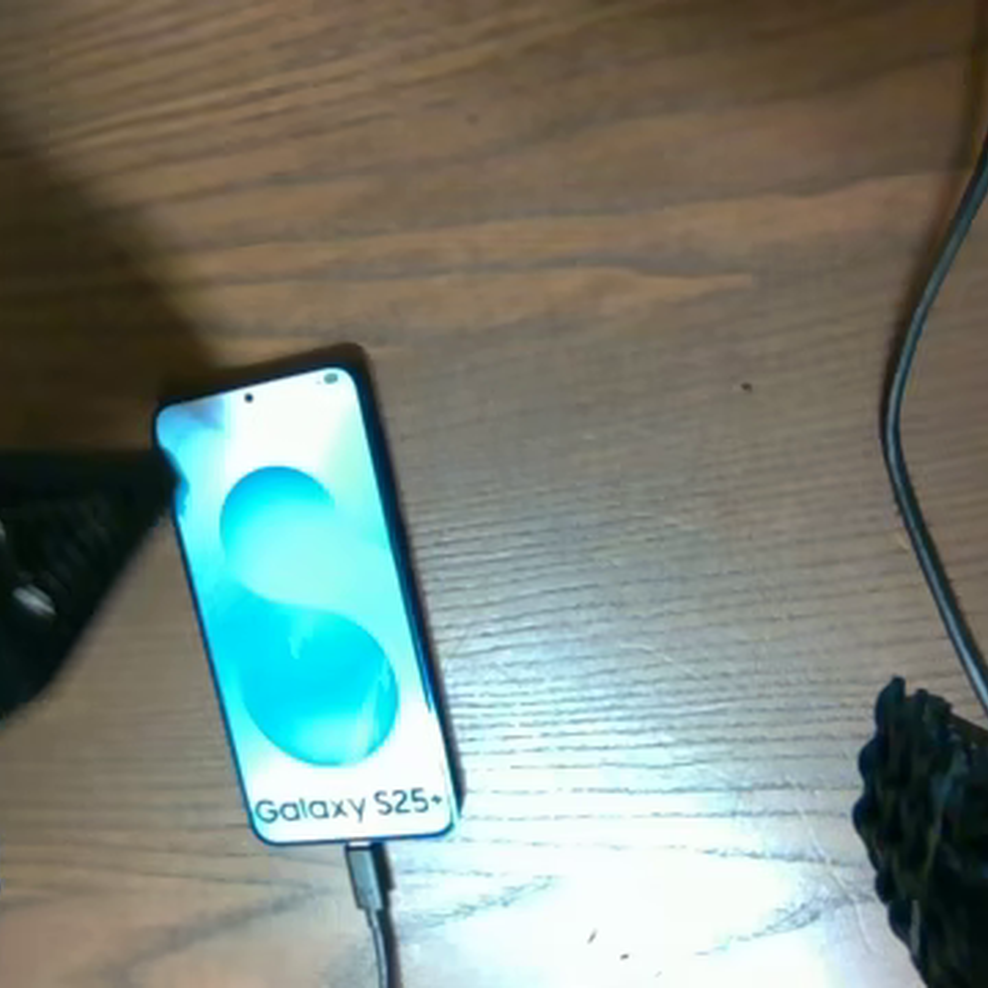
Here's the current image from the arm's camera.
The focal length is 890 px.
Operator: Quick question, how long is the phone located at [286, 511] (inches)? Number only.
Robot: 6.2
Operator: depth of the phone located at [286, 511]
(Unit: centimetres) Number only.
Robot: 28.5
